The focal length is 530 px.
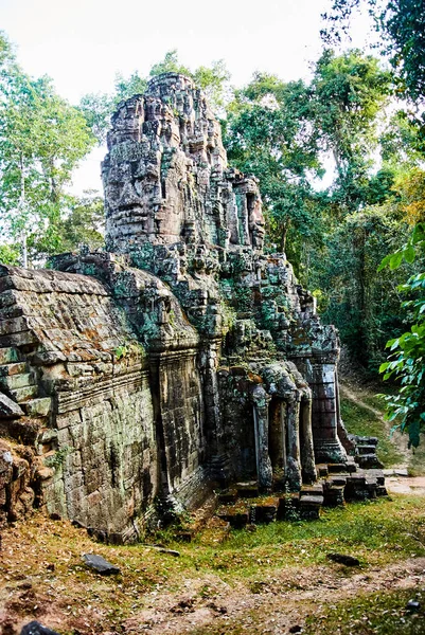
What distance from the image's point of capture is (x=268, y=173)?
93.2 ft

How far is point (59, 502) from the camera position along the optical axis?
19.1 feet

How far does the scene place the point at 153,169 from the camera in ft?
44.4

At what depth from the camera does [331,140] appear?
2972 centimetres

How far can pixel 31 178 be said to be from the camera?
20.8 metres

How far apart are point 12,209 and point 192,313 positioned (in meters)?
12.3

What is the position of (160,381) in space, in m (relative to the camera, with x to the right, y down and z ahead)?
(-0.90, 1.11, 9.15)

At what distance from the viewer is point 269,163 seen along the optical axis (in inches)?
1154

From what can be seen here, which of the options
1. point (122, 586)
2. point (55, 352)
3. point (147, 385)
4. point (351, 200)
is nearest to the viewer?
point (122, 586)

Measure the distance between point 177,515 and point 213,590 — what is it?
3.12 meters

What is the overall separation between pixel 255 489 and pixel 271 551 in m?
3.06

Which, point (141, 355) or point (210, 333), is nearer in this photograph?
point (141, 355)

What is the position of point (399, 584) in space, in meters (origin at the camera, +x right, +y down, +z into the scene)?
(1.99, 2.86, 5.64)

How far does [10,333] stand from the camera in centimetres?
606

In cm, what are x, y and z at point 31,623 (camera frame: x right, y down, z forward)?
(-122, 207, 356)

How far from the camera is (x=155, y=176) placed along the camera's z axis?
44.6 feet

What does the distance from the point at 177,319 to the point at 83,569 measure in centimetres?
613

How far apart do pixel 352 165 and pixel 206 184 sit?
15.0m

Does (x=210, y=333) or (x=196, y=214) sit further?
(x=196, y=214)

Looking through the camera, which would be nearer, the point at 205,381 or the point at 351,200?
the point at 205,381

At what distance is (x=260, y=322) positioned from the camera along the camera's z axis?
13.9 metres

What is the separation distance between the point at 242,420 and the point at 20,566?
24.8 ft

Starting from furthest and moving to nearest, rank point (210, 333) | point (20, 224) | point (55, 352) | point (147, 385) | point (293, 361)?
point (20, 224) → point (293, 361) → point (210, 333) → point (147, 385) → point (55, 352)
